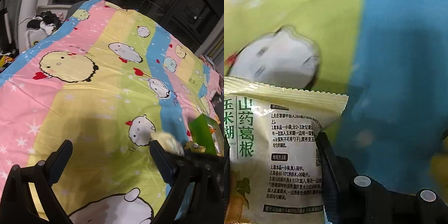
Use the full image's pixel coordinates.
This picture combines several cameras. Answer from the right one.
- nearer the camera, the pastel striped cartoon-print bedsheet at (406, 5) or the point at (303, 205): The point at (303, 205).
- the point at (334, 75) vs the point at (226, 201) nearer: The point at (226, 201).
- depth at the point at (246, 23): 173 mm.
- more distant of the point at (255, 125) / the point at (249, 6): The point at (249, 6).
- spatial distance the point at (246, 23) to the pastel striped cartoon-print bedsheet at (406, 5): 137 mm.
